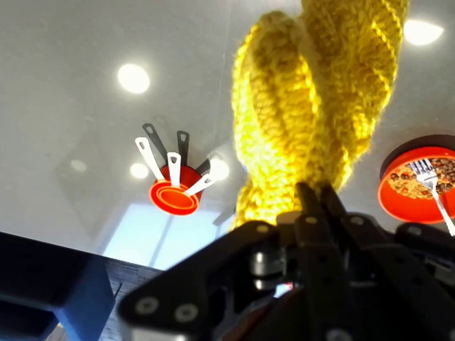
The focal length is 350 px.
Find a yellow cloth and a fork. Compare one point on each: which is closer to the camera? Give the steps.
Yellow cloth: at (315, 75), depth ≈ 17.2 cm
Fork: at (422, 167), depth ≈ 51.6 cm
Compare the depths: 17.2 < 51.6
Closer to the camera: yellow cloth
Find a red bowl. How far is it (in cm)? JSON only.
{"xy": [407, 209], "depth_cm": 56.3}
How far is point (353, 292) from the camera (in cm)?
8.5
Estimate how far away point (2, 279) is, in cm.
175.9
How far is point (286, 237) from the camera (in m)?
0.125
